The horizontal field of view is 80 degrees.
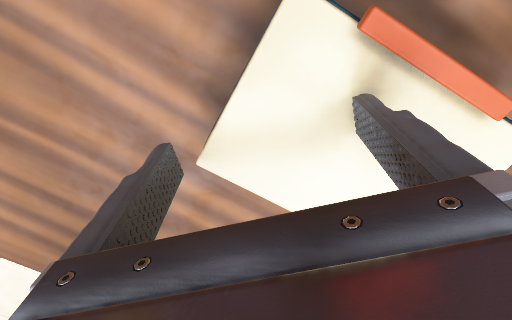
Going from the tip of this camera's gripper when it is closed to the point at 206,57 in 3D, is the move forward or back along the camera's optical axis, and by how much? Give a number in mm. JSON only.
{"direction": "forward", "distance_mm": 50}

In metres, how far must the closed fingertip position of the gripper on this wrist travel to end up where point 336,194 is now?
0.075

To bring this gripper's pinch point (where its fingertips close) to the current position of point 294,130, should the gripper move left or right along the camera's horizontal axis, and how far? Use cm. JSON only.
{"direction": "right", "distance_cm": 2.1}

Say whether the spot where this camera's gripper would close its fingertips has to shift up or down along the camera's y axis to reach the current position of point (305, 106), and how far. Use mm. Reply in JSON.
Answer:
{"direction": "up", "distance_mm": 20}

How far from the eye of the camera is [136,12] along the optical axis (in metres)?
0.222

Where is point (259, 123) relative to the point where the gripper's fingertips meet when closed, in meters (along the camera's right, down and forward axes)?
(-0.002, -0.010, 0.010)

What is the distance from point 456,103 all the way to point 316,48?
0.090 meters

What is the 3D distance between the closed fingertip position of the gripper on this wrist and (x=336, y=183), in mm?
68

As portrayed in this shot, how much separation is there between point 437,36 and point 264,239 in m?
0.220

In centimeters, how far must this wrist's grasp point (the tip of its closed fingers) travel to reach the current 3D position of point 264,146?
1.9

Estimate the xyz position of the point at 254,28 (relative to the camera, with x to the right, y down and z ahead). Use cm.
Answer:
(-0.1, -9.6, 22.2)

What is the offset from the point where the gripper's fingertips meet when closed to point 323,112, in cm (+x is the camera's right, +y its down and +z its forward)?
(3.8, -1.6, 0.3)

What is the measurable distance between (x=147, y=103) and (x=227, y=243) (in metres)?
0.216

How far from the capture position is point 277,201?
22.7cm

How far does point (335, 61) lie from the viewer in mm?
172

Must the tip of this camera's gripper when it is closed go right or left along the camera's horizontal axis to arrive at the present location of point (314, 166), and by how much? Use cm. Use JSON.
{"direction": "right", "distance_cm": 3.6}

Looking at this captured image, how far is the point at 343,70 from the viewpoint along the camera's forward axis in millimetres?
174

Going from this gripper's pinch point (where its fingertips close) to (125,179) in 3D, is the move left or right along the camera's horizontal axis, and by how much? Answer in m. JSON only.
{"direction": "left", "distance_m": 0.069}

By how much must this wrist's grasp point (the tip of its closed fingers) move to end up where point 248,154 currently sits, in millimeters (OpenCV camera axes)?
(-9, 10, 23)

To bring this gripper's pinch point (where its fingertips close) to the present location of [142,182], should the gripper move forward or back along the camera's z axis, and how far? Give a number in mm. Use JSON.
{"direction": "back", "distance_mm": 41}
